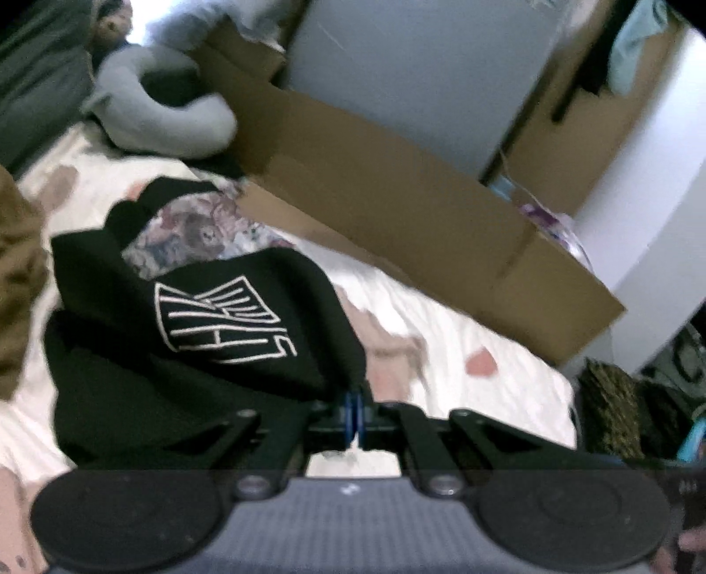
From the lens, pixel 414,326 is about 0.456 m away.
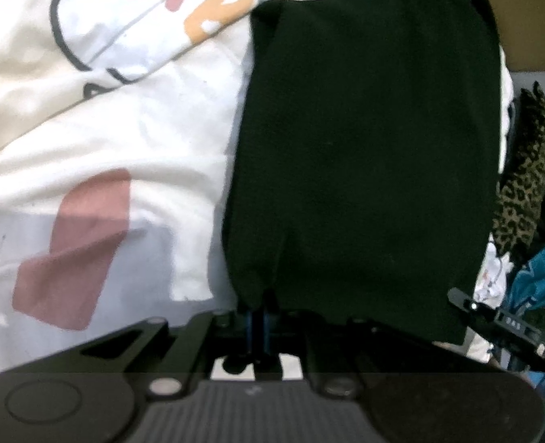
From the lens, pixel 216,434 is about 0.041 m away.
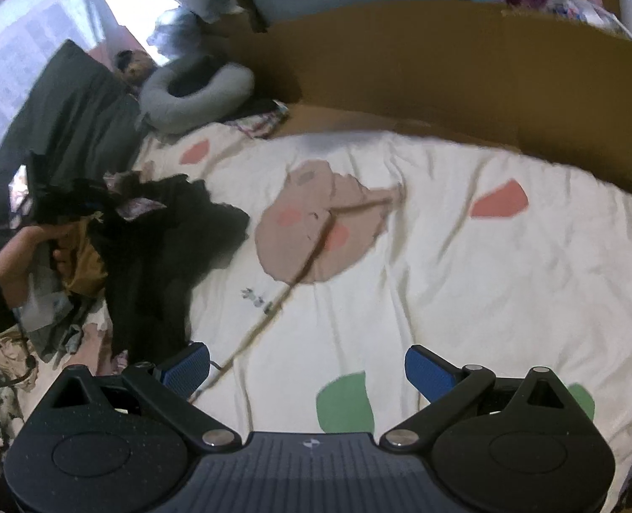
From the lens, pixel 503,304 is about 0.249 m away.
